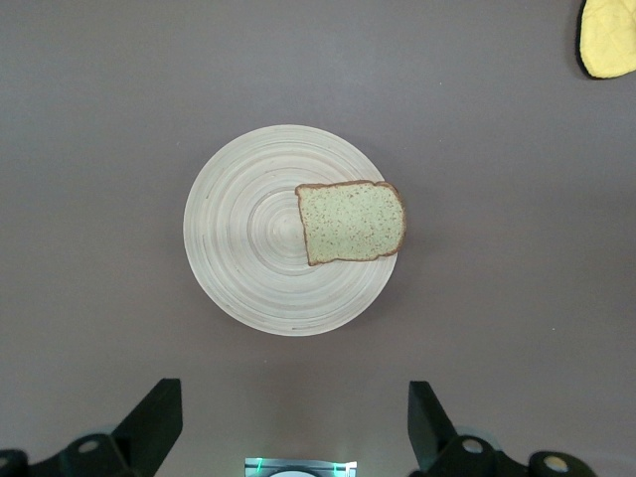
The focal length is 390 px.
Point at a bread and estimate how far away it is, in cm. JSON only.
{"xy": [354, 221], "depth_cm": 51.6}
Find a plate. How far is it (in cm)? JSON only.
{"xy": [243, 238], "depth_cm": 55.9}
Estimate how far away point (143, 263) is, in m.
0.587
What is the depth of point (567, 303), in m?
0.588
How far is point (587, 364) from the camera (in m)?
0.612
